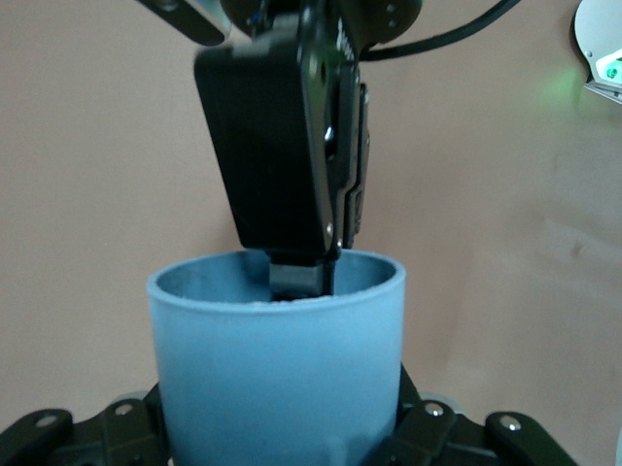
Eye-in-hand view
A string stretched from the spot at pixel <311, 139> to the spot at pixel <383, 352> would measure 2.4 in.
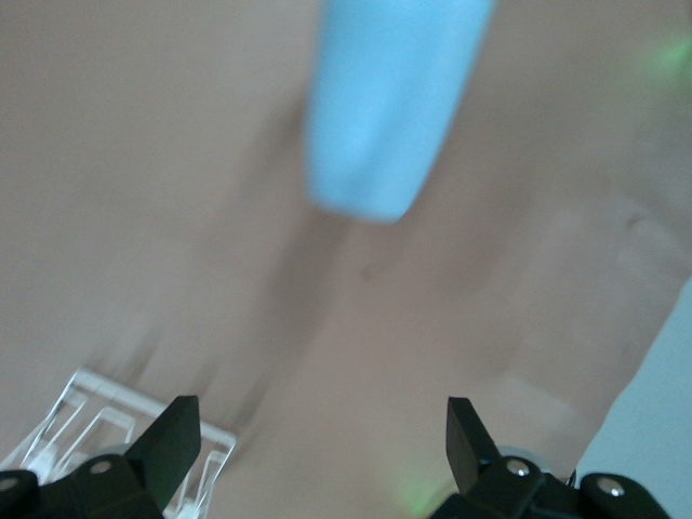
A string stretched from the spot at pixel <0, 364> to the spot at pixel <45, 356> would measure 2.0 in.
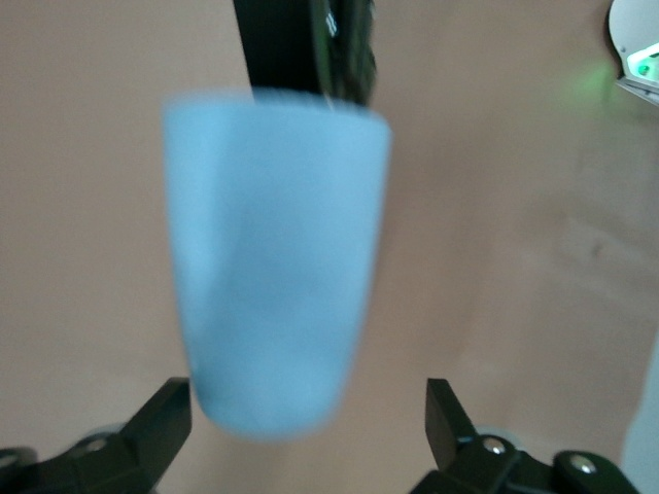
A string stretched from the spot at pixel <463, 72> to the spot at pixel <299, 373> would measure 22.8 in.
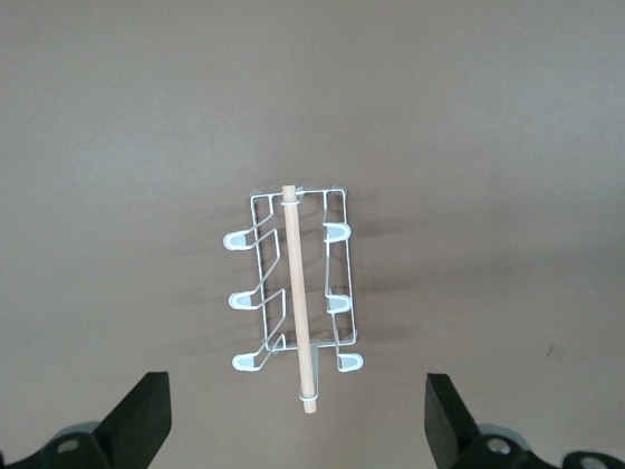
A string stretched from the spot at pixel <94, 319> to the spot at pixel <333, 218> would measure 15.1 in.
